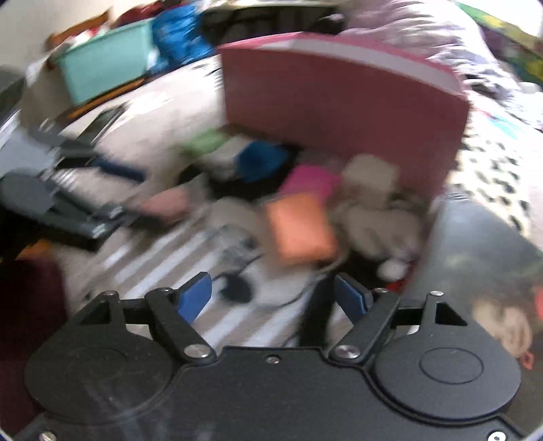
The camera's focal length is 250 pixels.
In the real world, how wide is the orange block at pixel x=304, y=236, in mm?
41 mm, roughly.

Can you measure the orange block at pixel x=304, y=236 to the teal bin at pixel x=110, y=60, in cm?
About 123.5 cm, straight-line.

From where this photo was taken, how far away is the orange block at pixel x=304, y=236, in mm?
Somewhere near 174 mm.

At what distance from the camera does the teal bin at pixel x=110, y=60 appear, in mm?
Estimated at 803 mm.

